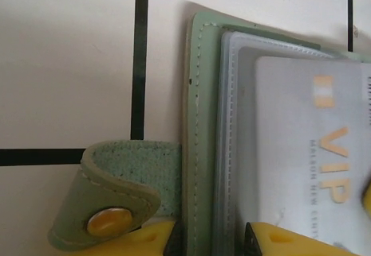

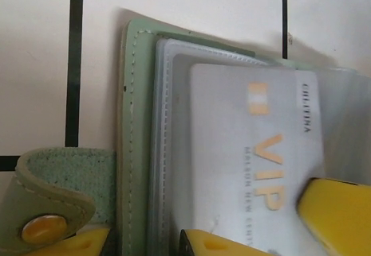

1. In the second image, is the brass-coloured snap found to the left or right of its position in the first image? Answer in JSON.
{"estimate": "left"}
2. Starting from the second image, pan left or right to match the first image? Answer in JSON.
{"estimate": "left"}
